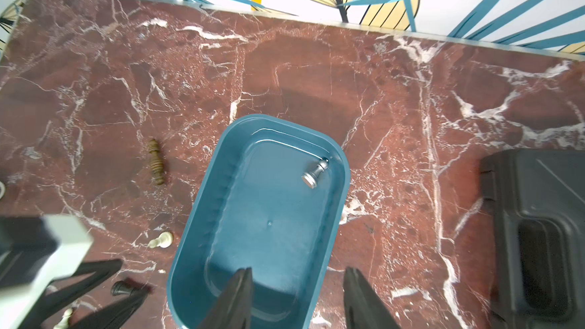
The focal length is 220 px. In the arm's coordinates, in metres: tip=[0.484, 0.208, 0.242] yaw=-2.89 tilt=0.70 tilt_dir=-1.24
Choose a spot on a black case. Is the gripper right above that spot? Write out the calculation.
Black case: pixel (552, 249)
Spot straight below the gripper: (307, 231)
Offset right in the image ≈ 0.264 m
Offset up in the image ≈ -0.009 m
Image right, in the arm's axes = (cos(yaw), sin(yaw)) = (cos(-2.89), sin(-2.89)) = (-0.969, -0.249)
Image up, in the arm's axes = (-sin(yaw), cos(yaw)) = (0.249, -0.969)
Move = offset right · image right + offset up · image up = 0.264 · (-0.969, -0.249) + (-0.009) · (0.249, -0.969) = (-0.258, -0.057) m
Target = tip + move = (0.484, 0.208) + (-0.258, -0.057) = (0.226, 0.151) m
Length of the move = √((-0.258)² + (-0.057)²) = 0.264 m
Lined up (within 0.02 m)? 0.264 ≥ 0.02, so no
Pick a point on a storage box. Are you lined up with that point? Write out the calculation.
Storage box: pixel (196, 232)
Spot straight below the gripper: (307, 231)
Offset right in the image ≈ -0.139 m
Offset up in the image ≈ 0.000 m
Image right, in the arm's axes = (cos(yaw), sin(yaw)) = (cos(-2.89), sin(-2.89)) = (-0.969, -0.249)
Image up, in the arm's axes = (-sin(yaw), cos(yaw)) = (0.249, -0.969)
Move = offset right · image right + offset up · image up = -0.139 · (-0.969, -0.249) + 0.000 · (0.249, -0.969) = (0.135, 0.035) m
Target = tip + move = (0.484, 0.208) + (0.135, 0.035) = (0.619, 0.243) m
Length of the move = √(0.135² + 0.035²) = 0.139 m
Lined up (within 0.02 m)? 0.139 ≥ 0.02, so no
